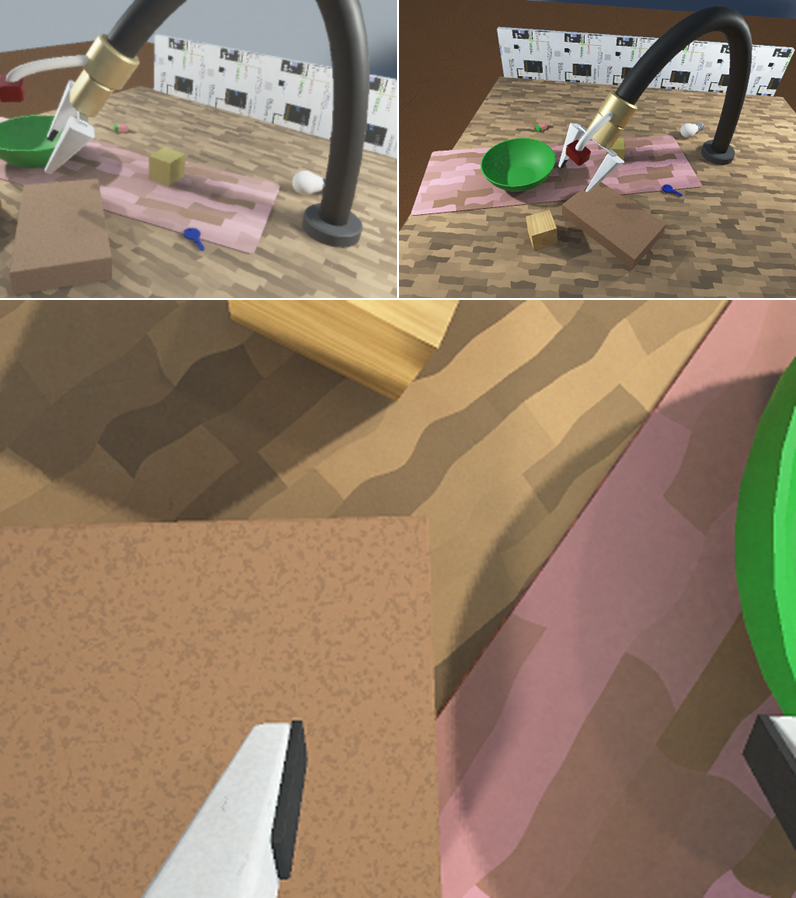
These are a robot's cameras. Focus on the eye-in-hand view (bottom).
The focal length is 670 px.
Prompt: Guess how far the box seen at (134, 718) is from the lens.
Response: 14.7 centimeters

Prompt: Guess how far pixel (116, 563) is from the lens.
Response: 14.4 centimeters

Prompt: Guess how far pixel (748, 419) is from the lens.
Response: 20.9 centimeters

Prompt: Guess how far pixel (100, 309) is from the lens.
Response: 17.5 centimeters

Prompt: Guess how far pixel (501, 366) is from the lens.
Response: 19.6 centimeters

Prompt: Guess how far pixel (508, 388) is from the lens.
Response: 19.7 centimeters

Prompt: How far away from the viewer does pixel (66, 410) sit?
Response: 17.5 centimeters

